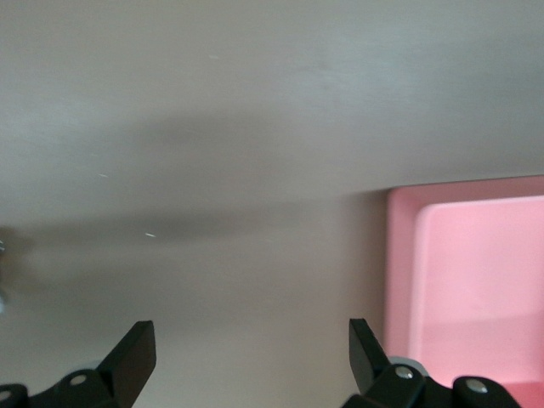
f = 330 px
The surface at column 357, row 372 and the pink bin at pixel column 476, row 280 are 14.2in apart.
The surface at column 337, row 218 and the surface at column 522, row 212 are 8.8in apart.
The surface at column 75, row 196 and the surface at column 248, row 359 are 11.9in apart.
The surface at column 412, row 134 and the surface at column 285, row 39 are 6.8in apart.
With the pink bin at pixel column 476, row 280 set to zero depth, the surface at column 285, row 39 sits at -3.2in.
